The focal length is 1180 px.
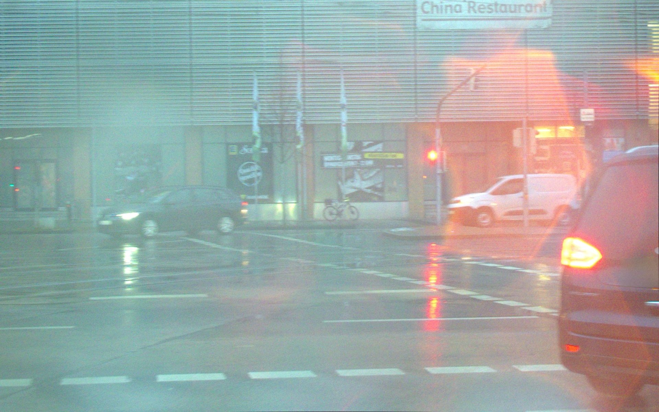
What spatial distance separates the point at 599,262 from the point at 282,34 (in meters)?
50.3

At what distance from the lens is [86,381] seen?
28.7 feet

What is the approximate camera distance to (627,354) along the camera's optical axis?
261 inches

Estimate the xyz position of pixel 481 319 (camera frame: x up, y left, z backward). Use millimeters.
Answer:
(-695, -917, -6990)

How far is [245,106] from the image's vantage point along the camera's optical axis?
56.1 metres

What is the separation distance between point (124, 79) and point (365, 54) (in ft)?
37.7

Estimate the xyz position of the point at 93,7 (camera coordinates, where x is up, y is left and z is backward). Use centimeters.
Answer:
(921, 1112, -5598)

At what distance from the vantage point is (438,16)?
2215 inches

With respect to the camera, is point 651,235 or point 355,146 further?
point 355,146

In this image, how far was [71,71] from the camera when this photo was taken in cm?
5594

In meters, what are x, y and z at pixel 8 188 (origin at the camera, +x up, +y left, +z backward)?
(0.59, 14.29, -52.76)

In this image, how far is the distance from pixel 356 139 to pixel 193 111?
26.4ft

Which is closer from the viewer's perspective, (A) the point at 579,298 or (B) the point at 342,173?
(A) the point at 579,298

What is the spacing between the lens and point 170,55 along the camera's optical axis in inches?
2208

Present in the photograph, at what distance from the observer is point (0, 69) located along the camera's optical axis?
55889 mm

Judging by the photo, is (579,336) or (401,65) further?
(401,65)

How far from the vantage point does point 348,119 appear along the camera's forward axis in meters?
56.3

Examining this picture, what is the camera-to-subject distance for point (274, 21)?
56.1m

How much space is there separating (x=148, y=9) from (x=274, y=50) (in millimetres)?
6333

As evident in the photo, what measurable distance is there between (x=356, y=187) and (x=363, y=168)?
1000 millimetres

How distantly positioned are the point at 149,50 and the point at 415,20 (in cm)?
1282
